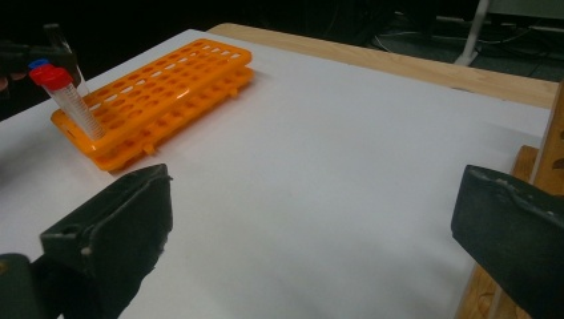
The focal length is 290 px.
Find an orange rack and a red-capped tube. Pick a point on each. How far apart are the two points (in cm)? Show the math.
Orange rack: at (160, 93), depth ~ 35.3 cm
Red-capped tube: at (65, 100), depth ~ 26.5 cm
Gap across the image ~ 5.8 cm
Depth gap = 35.3 - 26.5 = 8.8 cm
Distance = sqrt(gap across the image**2 + depth gap**2) = sqrt(5.8**2 + 8.8**2) = 10.5 cm
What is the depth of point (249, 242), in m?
0.25
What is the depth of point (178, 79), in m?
0.37
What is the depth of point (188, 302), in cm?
21.8
